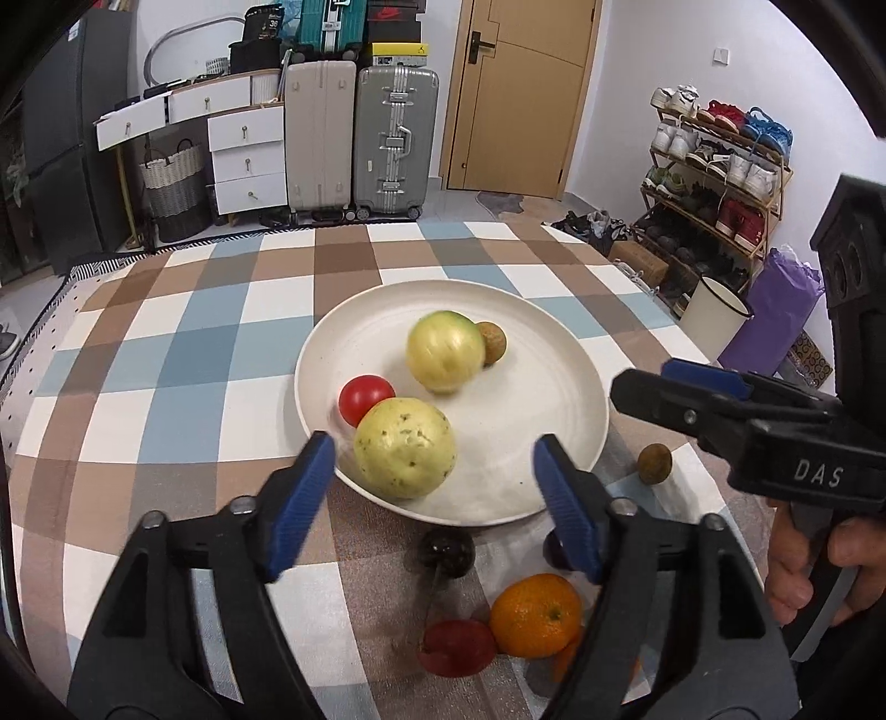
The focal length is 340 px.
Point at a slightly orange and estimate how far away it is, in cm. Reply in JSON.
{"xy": [536, 616], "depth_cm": 10.0}
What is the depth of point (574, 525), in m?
0.07
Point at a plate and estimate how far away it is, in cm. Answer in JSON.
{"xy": [546, 386], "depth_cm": 23.5}
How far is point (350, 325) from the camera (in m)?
0.24
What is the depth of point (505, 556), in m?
0.15
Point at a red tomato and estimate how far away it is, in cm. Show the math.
Position in the image: (364, 391)
Edge pixels: (340, 413), (383, 379)
Size in pixels = √((383 - 340)² + (413 - 379)²) = 55 px
Physical size ≈ 3.1 cm
Depth = focal length · physical size / size in pixels = 340 · 3.1 / 55 = 19.2 cm
